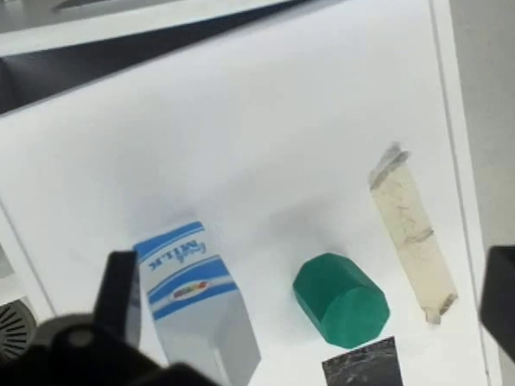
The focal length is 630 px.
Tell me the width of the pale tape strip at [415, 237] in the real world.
2.6 centimetres.
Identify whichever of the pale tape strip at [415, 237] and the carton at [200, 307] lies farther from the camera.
The pale tape strip.
